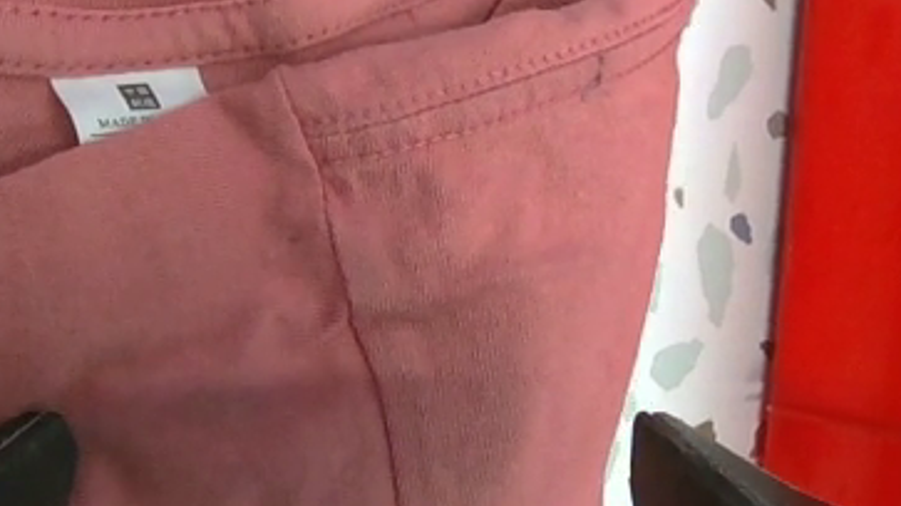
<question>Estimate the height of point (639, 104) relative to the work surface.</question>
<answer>2.8 cm</answer>
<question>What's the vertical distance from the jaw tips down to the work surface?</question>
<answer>3.0 cm</answer>
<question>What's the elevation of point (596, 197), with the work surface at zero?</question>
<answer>2.8 cm</answer>
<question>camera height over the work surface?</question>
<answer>15.1 cm</answer>
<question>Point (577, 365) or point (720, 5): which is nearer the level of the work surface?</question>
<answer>point (720, 5)</answer>
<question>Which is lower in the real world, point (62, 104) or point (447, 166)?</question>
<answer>point (62, 104)</answer>
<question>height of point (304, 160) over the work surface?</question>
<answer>1.6 cm</answer>
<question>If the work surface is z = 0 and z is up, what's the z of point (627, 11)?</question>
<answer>2.8 cm</answer>
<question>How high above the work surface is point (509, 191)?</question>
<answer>2.5 cm</answer>
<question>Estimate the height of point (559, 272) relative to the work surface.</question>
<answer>2.8 cm</answer>
